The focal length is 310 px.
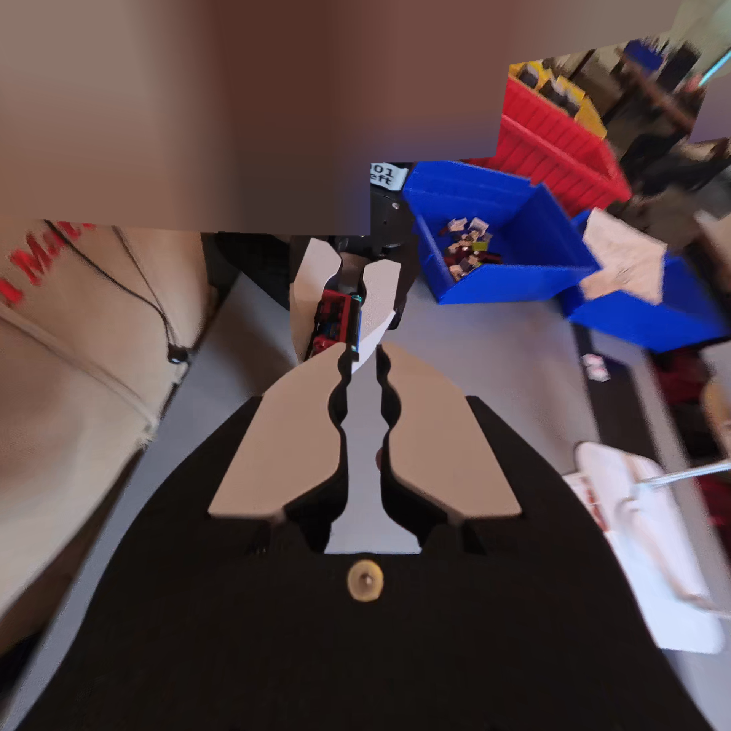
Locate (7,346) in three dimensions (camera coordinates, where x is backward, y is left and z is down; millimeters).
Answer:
(-144, 168, -9)

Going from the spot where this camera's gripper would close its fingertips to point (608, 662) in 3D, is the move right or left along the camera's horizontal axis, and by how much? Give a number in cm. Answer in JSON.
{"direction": "right", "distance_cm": 3.3}

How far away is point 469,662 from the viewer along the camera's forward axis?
41 mm

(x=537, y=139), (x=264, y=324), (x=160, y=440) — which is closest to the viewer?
(x=160, y=440)

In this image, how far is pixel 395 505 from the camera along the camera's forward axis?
0.073m

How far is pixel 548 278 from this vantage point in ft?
1.580

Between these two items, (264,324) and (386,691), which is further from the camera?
(264,324)

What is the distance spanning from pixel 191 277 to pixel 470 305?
40.0 cm

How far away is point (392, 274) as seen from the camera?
0.744 ft

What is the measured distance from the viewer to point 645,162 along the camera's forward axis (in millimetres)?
2784

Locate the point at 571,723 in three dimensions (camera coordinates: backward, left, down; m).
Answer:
(-0.037, -0.025, 0.043)

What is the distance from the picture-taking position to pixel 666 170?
2.734 m

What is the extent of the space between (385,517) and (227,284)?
0.378 meters

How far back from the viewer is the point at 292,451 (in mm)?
77

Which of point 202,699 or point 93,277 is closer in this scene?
point 202,699

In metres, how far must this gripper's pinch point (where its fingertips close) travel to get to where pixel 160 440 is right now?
0.231

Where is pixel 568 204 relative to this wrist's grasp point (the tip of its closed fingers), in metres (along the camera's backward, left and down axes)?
(-0.552, -0.462, -0.358)

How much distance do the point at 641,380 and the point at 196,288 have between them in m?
0.749

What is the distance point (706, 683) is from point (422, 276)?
597 millimetres

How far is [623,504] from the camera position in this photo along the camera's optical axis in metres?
0.415

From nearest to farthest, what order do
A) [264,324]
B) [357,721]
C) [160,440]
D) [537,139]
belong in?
1. [357,721]
2. [160,440]
3. [264,324]
4. [537,139]

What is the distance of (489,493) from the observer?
67 mm

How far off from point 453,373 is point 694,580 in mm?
407

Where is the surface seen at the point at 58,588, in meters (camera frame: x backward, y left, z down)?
(-0.227, 0.227, 0.165)

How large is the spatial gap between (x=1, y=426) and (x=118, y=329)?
0.078 meters

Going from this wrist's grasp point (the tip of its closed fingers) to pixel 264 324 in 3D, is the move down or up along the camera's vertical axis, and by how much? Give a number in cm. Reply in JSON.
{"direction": "up", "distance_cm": 4.0}

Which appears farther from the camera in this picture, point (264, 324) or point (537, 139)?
point (537, 139)
